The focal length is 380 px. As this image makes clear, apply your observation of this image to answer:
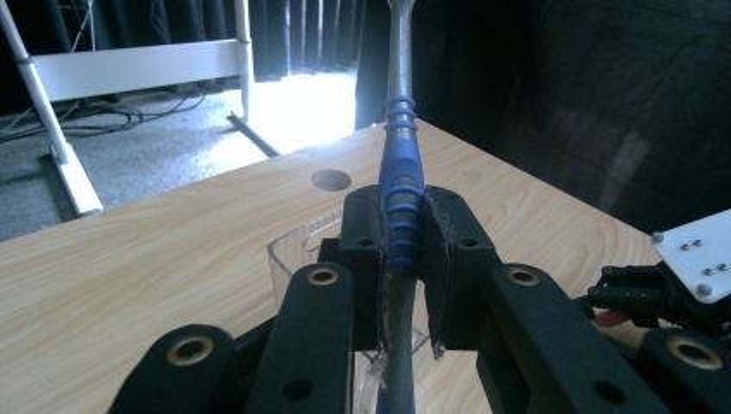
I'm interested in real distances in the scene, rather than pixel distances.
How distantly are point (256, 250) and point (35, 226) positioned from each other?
1.25 m

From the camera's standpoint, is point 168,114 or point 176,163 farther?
point 168,114

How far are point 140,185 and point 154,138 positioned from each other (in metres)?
0.37

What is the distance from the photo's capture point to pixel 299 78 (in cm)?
253.0

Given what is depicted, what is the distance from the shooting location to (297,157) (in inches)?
20.02

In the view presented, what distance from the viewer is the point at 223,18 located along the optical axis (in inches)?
75.09

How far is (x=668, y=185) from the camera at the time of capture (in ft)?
3.52

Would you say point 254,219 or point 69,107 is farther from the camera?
point 69,107

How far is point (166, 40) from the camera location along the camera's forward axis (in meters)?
1.79

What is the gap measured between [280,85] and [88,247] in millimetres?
2227

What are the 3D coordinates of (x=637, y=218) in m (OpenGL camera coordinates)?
(0.854, -0.034, -1.169)

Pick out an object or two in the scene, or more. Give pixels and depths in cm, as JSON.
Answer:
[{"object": "toothbrush", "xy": [400, 199], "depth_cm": 10.4}]

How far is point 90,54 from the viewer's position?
4.267 ft

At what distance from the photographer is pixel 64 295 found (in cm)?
29.4

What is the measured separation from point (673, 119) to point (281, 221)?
1140 mm

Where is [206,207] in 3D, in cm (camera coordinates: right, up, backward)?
(-17.2, 0.0, -40.2)

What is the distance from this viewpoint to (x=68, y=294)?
29.7cm
